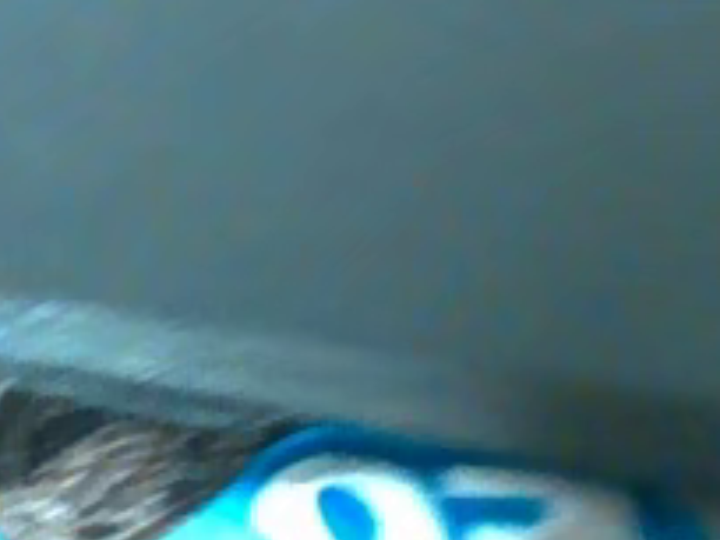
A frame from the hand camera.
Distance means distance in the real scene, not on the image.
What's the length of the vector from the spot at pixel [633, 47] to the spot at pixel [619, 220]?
0.5 inches

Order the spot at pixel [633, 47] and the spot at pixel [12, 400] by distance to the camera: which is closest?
the spot at pixel [633, 47]

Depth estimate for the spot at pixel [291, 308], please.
2.9 inches

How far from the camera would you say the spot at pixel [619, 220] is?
2.7 inches

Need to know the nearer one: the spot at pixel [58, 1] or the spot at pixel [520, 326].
the spot at pixel [520, 326]

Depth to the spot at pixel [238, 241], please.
3.1 inches

